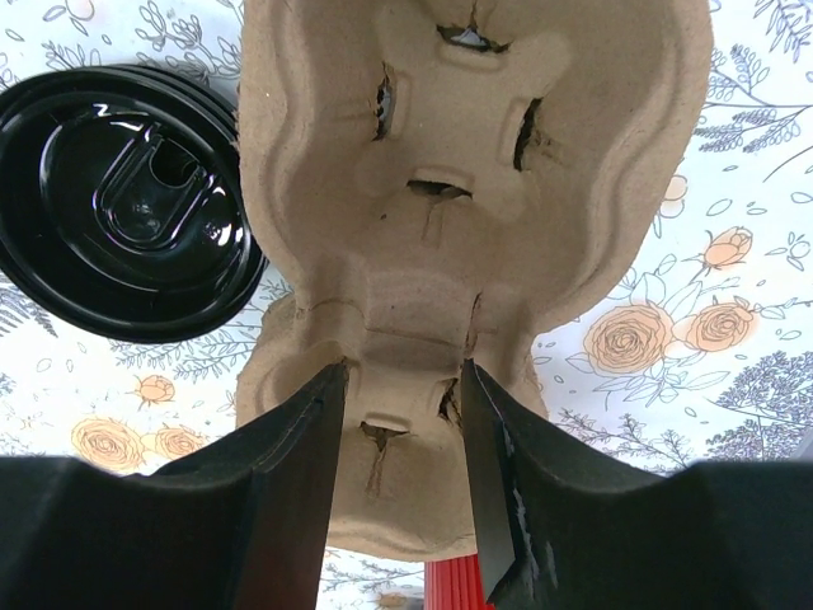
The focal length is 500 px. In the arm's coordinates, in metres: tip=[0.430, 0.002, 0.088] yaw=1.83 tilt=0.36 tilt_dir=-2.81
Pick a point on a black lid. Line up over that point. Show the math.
Black lid: pixel (125, 235)
Spot straight below the gripper: (402, 367)
Offset right in the image ≈ -0.098 m
Offset up in the image ≈ 0.028 m
Image right, in the arm's axes = (cos(yaw), sin(yaw)) = (cos(1.83), sin(1.83)) = (-0.256, 0.967)
Image up, in the arm's axes = (-sin(yaw), cos(yaw)) = (-0.967, -0.256)
Move = offset right × image right + offset up × image up = -0.098 × (-0.256, 0.967) + 0.028 × (-0.967, -0.256) = (-0.002, -0.102) m
Target = tip + move = (0.430, 0.002) + (-0.002, -0.102) = (0.428, -0.100) m
Distance to move = √((-0.002)² + (-0.102)²) = 0.102 m
Lined up already (within 0.02 m)? 0.102 ≥ 0.02, so no
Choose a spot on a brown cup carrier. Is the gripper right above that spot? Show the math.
Brown cup carrier: pixel (459, 165)
Spot straight below the gripper: (402, 367)
Offset right in the image ≈ 0.017 m
Offset up in the image ≈ 0.051 m
Image right, in the arm's axes = (cos(yaw), sin(yaw)) = (cos(1.83), sin(1.83)) = (-0.256, 0.967)
Image up, in the arm's axes = (-sin(yaw), cos(yaw)) = (-0.967, -0.256)
Move = offset right × image right + offset up × image up = 0.017 × (-0.256, 0.967) + 0.051 × (-0.967, -0.256) = (-0.054, 0.003) m
Target = tip + move = (0.430, 0.002) + (-0.054, 0.003) = (0.376, 0.005) m
Distance to move = √((-0.054)² + 0.003²) = 0.054 m
Lined up (within 0.02 m)? 0.054 ≥ 0.02, so no
